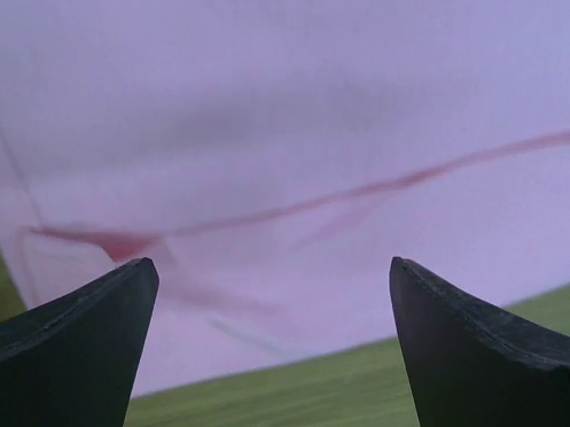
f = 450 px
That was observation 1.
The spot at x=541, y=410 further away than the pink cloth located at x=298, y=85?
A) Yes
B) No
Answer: B)
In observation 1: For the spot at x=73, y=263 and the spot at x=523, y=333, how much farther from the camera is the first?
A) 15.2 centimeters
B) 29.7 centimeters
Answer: A)
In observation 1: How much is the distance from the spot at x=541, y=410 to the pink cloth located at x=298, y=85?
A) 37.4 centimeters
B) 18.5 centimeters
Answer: B)
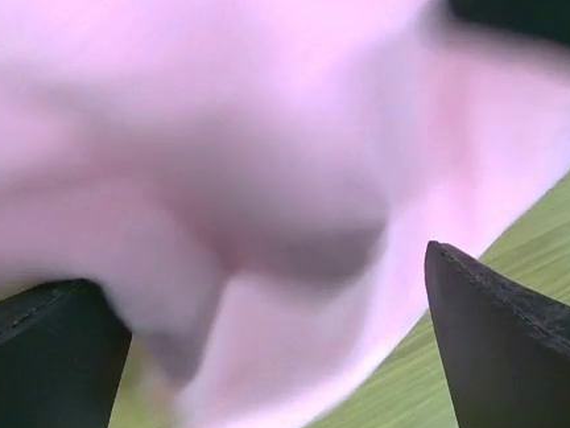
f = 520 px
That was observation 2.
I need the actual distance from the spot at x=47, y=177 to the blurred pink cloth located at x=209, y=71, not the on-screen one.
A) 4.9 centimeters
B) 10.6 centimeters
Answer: A)
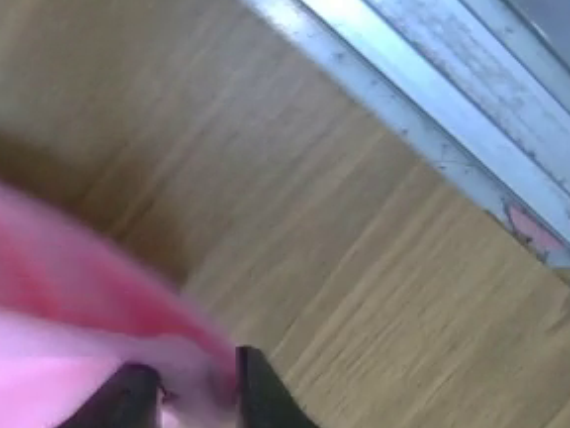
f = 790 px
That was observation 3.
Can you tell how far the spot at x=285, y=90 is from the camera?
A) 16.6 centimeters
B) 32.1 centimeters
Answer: A)
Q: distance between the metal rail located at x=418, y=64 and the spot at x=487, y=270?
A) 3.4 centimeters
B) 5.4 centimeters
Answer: B)
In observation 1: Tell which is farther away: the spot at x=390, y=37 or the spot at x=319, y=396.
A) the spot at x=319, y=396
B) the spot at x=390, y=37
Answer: A)
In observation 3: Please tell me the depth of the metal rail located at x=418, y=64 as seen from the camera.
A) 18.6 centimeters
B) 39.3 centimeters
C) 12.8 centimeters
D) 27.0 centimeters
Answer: A)
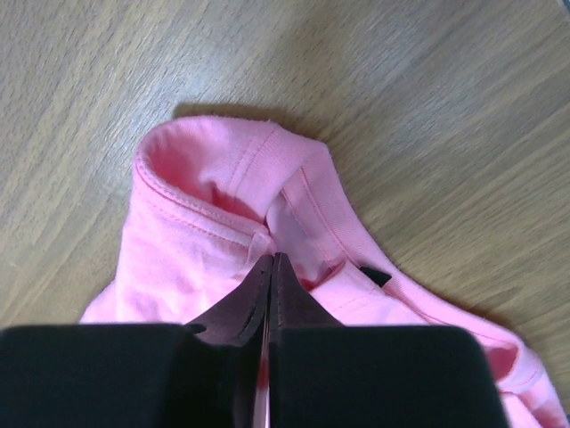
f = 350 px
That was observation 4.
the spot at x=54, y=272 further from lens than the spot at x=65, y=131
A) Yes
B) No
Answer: A)
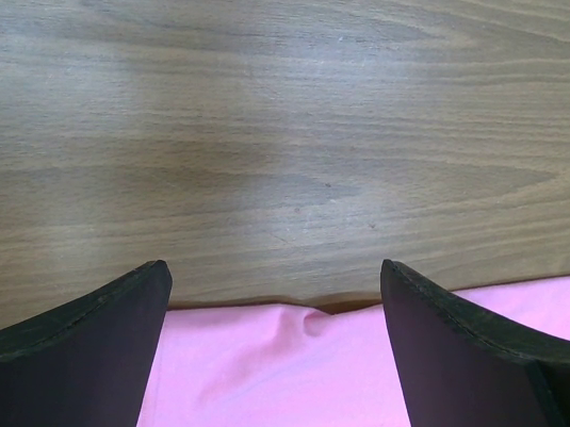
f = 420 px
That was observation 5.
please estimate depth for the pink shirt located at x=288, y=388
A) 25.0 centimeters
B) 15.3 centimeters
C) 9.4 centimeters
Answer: A)
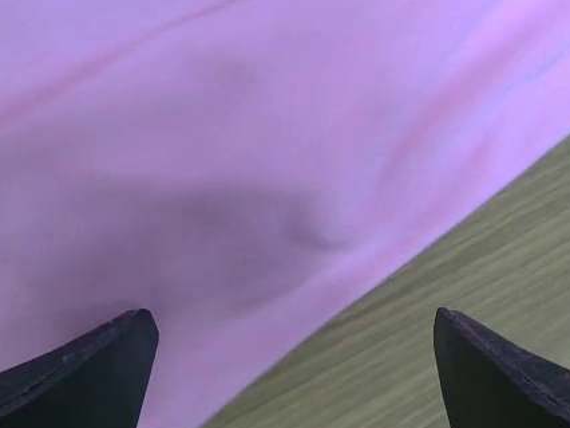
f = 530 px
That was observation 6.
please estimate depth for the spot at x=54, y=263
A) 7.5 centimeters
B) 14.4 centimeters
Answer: B)
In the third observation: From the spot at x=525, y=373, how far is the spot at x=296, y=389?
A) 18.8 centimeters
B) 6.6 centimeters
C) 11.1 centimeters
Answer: B)
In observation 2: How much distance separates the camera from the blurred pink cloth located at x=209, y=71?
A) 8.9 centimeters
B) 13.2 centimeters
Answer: B)
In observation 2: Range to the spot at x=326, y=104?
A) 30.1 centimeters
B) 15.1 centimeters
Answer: B)
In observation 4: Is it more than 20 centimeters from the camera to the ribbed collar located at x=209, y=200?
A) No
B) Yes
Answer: A)
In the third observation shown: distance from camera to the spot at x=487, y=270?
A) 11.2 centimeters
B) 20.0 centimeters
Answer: B)
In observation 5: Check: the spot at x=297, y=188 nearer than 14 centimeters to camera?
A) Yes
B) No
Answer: B)
